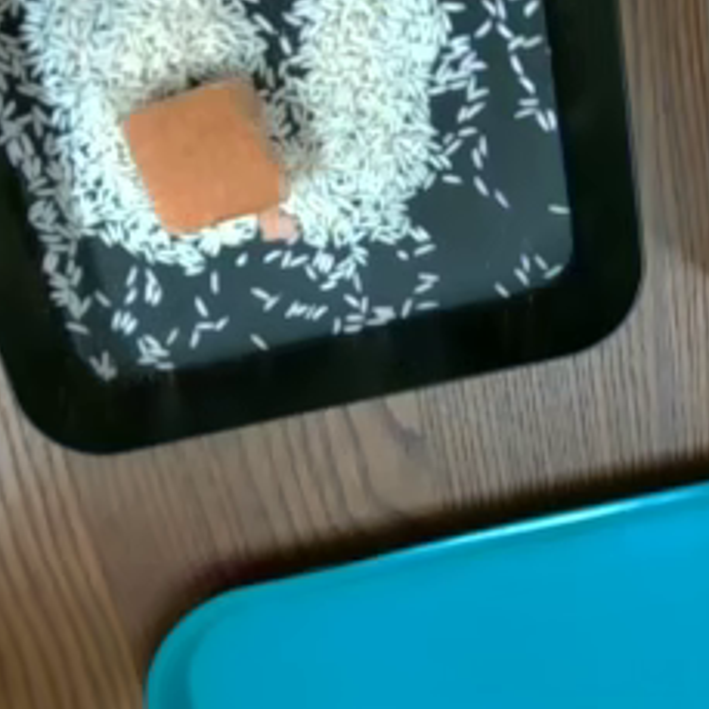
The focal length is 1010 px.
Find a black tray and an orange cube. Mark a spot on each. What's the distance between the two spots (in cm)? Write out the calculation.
Black tray: at (320, 394), depth ≈ 32.3 cm
Orange cube: at (208, 153), depth ≈ 28.1 cm
Gap in the image plane ≈ 7.2 cm
Depth gap = 32.3 - 28.1 = 4.2 cm
Straight-line distance = sqrt(gap in the image plane^2 + depth gap^2) = sqrt(7.2^2 + 4.2^2) = 8.3 cm
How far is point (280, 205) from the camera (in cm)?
31.2
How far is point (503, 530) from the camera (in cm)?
35.5
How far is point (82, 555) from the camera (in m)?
0.353
